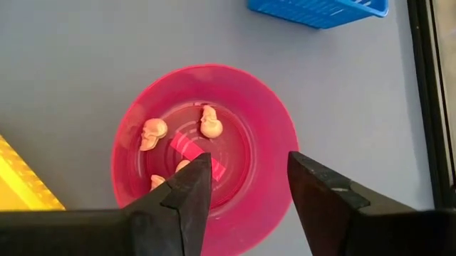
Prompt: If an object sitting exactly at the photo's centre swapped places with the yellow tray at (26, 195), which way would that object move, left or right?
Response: left

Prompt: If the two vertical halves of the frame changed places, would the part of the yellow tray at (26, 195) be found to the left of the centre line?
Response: no

